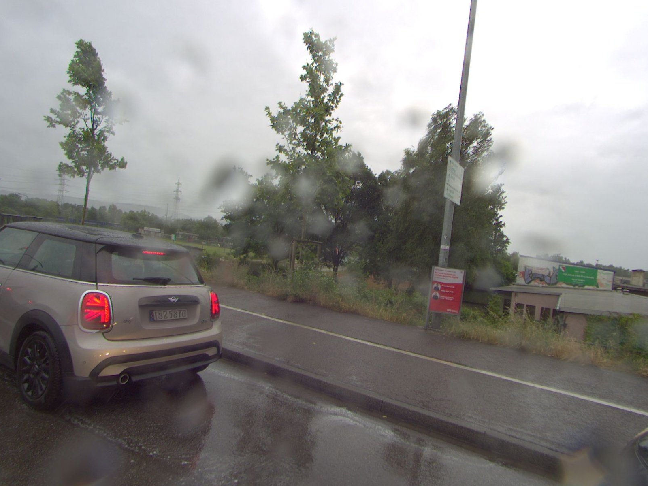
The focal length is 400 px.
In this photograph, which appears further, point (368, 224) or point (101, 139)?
point (368, 224)

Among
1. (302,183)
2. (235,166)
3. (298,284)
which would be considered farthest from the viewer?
(235,166)

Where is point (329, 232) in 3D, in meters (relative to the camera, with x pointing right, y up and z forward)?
(0.60, 1.02, 39.67)

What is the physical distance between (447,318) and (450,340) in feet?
3.08

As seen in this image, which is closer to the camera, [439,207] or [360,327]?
[360,327]

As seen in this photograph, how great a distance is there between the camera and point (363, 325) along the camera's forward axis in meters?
7.68

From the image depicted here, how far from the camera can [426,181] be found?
31.9 meters

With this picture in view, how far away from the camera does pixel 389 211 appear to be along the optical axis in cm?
3772

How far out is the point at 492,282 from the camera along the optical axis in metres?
48.9

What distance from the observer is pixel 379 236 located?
143ft

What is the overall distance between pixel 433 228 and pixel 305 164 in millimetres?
24822

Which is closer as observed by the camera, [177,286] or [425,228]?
[177,286]

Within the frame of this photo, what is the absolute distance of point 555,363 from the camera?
654cm

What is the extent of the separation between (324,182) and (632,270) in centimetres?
6160

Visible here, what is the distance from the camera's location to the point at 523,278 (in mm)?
51369

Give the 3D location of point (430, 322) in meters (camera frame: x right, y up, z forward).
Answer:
(2.18, -1.56, 8.15)

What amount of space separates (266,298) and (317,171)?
342 centimetres

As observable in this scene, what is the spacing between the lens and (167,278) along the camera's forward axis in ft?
12.8

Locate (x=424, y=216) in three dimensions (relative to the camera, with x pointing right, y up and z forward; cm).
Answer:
(817, 206, 3242)

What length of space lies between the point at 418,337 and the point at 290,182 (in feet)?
21.0

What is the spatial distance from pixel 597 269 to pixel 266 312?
51.9 meters

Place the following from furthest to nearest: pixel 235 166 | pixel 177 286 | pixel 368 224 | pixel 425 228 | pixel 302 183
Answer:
pixel 235 166, pixel 368 224, pixel 425 228, pixel 302 183, pixel 177 286

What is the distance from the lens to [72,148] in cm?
1696
